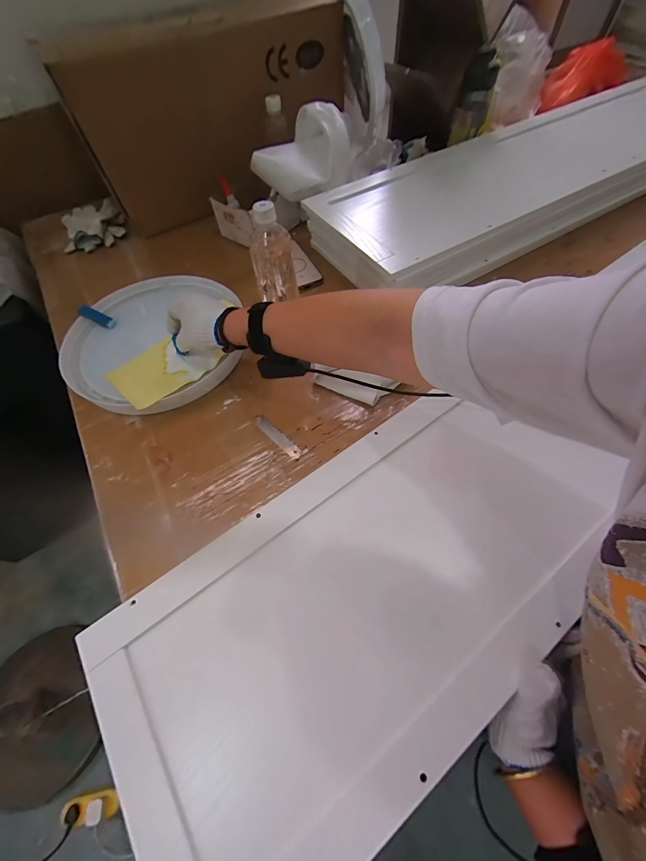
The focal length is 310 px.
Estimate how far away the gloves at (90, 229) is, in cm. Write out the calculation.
Endpoints: (67, 234), (124, 218)
Physical size ≈ 14.8 cm
Apparent size = sqrt((124 - 67)^2 + (234 - 218)^2) = 59 px
Distance = focal length * physical size / apparent size = 310 * 14.8 / 59 = 77.8 cm
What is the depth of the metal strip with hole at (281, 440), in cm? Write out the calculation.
Endpoints: (256, 417), (300, 457)
Physical size ≈ 8.7 cm
Apparent size = sqrt((300 - 256)^2 + (457 - 417)^2) = 59 px
Distance = focal length * physical size / apparent size = 310 * 8.7 / 59 = 45.7 cm
